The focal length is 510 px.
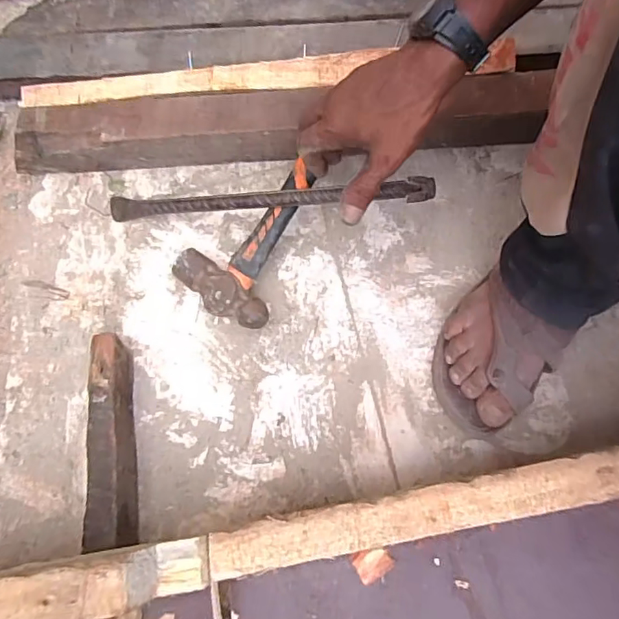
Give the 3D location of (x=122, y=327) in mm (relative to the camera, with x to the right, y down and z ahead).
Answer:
(-205, 15, 573)

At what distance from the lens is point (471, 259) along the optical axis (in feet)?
1.846

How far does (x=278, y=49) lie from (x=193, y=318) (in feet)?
1.119

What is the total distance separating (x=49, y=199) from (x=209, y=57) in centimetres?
26.0

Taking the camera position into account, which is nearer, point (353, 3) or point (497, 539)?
point (497, 539)

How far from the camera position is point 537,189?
365 mm

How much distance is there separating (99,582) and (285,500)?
18.6 centimetres

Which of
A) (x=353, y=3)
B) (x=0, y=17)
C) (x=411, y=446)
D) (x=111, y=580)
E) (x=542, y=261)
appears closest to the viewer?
(x=111, y=580)

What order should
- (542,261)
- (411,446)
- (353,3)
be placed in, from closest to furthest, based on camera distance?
1. (542,261)
2. (411,446)
3. (353,3)

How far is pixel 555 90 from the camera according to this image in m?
0.284

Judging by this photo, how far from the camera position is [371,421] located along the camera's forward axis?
1.765 feet

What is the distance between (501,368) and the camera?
0.492 m

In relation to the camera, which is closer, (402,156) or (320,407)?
(402,156)

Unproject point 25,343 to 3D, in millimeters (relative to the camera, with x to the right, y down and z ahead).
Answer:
(-312, 32, 580)

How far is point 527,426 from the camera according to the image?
52.1cm

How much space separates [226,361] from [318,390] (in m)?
0.104

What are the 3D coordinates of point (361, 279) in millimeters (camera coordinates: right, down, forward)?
(60, -38, 568)

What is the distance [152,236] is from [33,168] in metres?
0.165

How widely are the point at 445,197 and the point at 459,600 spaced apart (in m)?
0.395

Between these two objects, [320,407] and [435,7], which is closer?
[435,7]

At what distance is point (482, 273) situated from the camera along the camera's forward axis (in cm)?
55.8

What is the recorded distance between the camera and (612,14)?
215mm

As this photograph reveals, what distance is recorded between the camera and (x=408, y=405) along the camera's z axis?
0.539 metres
